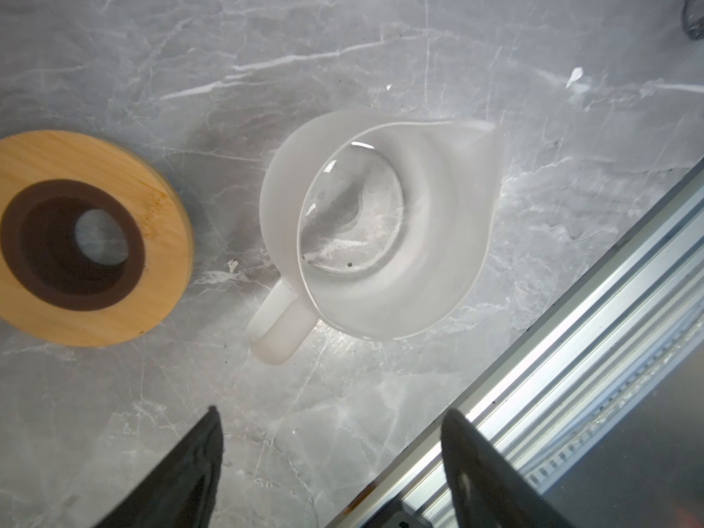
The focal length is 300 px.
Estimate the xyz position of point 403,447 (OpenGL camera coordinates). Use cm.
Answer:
(4.2, -14.1, -25.0)

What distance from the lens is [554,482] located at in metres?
0.30

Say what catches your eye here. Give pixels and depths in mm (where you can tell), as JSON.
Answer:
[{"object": "aluminium rail", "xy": [606, 365], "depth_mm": 280}, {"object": "flat wooden ring", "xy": [58, 155]}, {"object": "frosted glass jug", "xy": [378, 229]}]

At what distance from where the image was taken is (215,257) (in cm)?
17.5

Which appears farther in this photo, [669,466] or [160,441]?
[669,466]

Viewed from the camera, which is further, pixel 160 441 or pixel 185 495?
pixel 160 441

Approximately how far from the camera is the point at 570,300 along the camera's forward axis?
25.2 cm

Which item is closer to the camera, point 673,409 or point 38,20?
point 38,20

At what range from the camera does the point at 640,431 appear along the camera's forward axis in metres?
0.31

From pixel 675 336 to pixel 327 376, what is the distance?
319 mm

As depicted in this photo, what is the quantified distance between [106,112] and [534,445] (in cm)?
39.6

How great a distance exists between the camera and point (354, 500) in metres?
0.25

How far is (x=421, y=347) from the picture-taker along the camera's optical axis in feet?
0.75

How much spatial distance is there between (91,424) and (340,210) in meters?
0.21

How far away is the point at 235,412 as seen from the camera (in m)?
0.20

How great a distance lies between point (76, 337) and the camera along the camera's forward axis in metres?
0.14

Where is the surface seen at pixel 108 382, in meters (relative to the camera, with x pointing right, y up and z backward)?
(-0.154, -0.070, -0.178)

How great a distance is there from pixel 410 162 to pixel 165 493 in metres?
0.18
